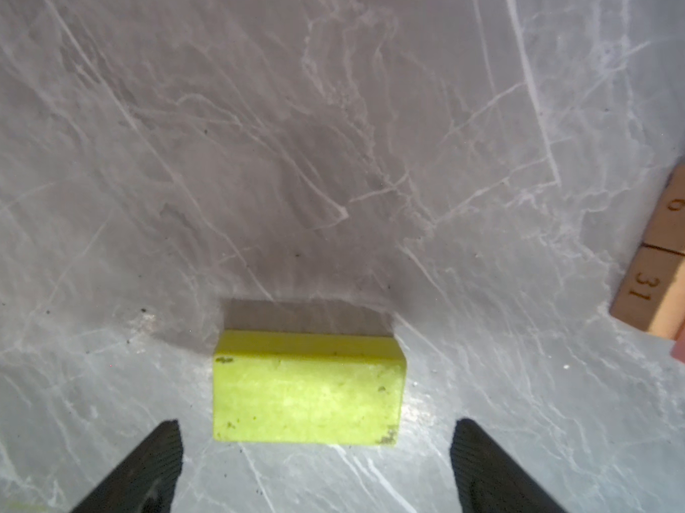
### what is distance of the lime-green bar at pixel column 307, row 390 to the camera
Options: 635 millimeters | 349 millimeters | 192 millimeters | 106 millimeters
106 millimeters

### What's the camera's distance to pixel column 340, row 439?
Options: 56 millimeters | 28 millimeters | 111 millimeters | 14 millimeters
111 millimeters

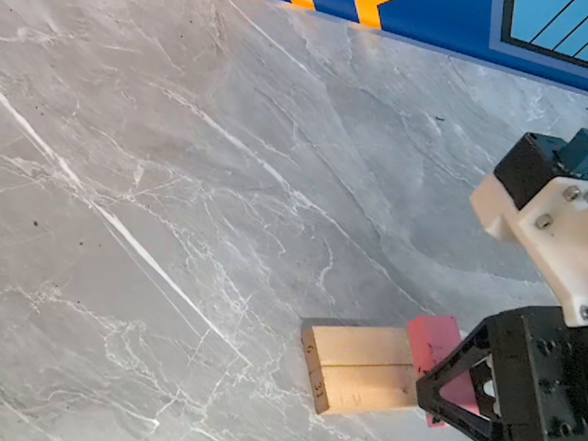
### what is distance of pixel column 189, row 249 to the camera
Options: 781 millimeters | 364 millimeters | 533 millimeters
364 millimeters

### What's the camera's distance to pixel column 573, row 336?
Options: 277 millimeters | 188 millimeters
277 millimeters

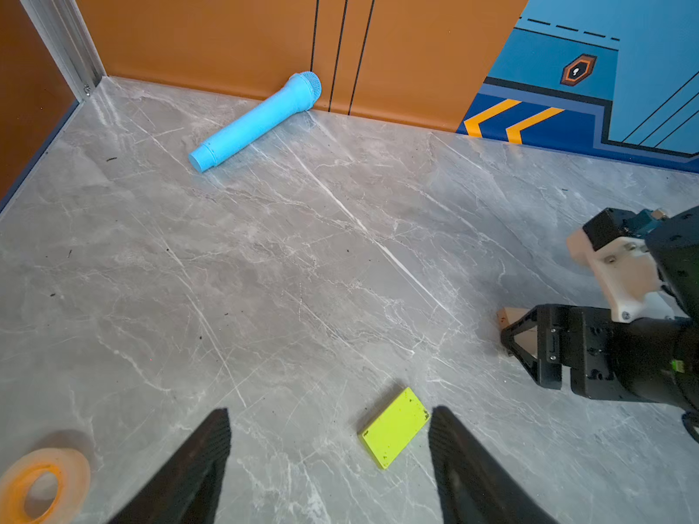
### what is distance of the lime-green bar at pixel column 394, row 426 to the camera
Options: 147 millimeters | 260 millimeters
260 millimeters

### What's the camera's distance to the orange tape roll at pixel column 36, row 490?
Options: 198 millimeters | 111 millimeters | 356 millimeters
198 millimeters

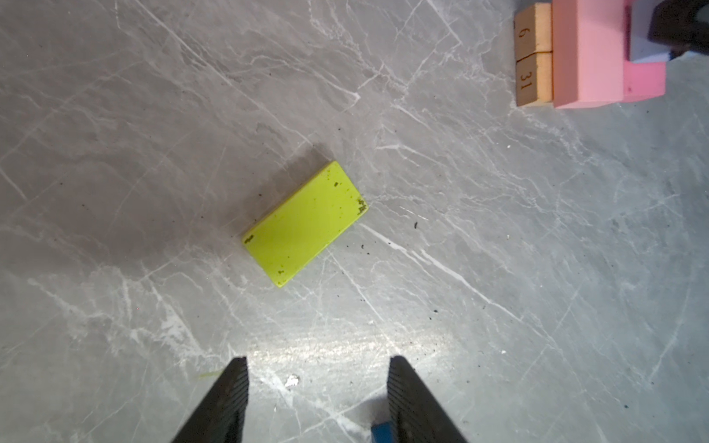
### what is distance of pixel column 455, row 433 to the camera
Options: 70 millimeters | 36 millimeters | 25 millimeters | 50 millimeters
70 millimeters

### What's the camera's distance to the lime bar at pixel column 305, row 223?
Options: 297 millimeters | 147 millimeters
147 millimeters

